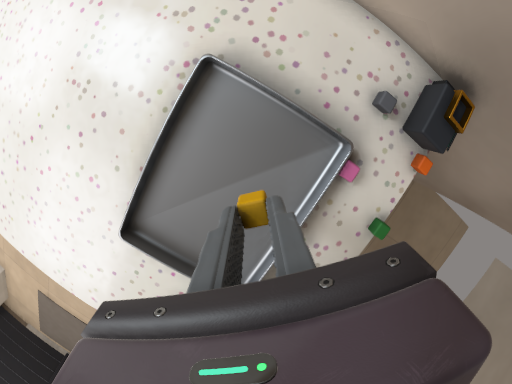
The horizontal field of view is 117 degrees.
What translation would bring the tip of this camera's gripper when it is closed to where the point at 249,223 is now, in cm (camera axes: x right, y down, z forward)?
(-0.4, 0.5, -0.1)

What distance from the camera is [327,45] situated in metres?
0.262

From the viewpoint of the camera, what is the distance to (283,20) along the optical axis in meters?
0.252

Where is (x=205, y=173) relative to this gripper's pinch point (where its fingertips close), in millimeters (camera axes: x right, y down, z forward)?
(-61, -41, 119)

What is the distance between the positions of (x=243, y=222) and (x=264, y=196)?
2.5 centimetres

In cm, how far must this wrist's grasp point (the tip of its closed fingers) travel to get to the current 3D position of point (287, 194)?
13.5

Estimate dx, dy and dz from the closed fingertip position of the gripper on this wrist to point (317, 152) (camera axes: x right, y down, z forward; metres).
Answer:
(0.076, -0.066, 0.113)

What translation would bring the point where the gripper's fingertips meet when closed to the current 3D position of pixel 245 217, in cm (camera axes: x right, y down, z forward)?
(-0.7, 0.1, -0.3)

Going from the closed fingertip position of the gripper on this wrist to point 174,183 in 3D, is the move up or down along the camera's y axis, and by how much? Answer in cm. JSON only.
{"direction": "up", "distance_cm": 2.9}

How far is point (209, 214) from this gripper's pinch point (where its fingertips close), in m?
0.148

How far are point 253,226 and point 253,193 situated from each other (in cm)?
2.6

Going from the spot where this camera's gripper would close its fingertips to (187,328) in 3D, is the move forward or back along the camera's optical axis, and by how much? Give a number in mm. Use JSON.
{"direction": "back", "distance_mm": 126}

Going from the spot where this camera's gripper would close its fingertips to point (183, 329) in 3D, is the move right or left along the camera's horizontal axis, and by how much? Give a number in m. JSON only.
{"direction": "left", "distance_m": 0.019}

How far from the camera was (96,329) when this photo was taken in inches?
2.43

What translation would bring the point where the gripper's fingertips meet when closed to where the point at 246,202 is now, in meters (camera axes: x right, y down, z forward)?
(-0.006, -0.010, -0.005)

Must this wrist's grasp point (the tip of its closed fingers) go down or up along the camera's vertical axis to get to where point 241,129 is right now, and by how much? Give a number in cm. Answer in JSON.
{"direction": "up", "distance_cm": 9.1}

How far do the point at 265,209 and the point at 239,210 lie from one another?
0.062ft

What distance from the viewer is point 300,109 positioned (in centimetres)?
25.9

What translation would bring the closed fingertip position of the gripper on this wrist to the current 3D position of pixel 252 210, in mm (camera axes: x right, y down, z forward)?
(-2, -5, -5)

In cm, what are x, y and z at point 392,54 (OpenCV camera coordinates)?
(18.0, -18.1, 26.3)
